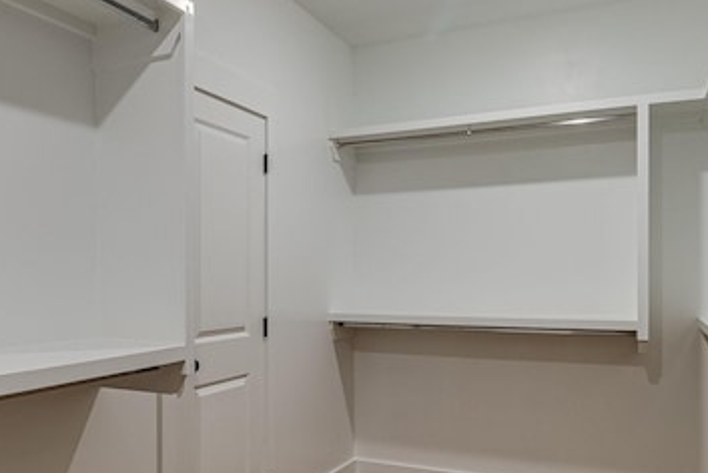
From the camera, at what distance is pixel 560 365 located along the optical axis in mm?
3635

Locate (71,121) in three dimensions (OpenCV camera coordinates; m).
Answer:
(-0.86, -0.35, 2.02)

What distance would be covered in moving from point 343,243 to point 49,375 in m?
2.66

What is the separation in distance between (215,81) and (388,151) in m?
1.49

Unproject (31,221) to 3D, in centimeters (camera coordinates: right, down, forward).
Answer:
(-92, -4, 187)

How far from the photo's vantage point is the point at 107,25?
6.73 ft

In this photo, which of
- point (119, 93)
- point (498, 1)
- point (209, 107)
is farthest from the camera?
point (498, 1)

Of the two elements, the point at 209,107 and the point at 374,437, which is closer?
the point at 209,107

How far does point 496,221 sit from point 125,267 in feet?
7.57

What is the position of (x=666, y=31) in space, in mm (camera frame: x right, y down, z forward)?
(1472, -965, 3551)

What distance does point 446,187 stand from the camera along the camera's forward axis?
12.8 feet

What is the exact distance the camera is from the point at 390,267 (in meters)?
3.97

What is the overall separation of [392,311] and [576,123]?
1347 millimetres

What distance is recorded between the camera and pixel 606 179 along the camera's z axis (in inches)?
142

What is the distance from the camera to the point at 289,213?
3326 mm

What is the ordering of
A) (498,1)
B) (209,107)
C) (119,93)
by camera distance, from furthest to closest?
(498,1) > (209,107) > (119,93)

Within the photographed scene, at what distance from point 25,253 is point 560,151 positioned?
2728mm

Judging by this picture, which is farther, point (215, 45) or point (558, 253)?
point (558, 253)

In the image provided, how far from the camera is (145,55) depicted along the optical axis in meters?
2.01

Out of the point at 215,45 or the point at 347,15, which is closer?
the point at 215,45

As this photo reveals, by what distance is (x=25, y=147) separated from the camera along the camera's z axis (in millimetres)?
1878

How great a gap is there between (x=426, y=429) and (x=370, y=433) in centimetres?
34

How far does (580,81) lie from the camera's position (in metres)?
3.67
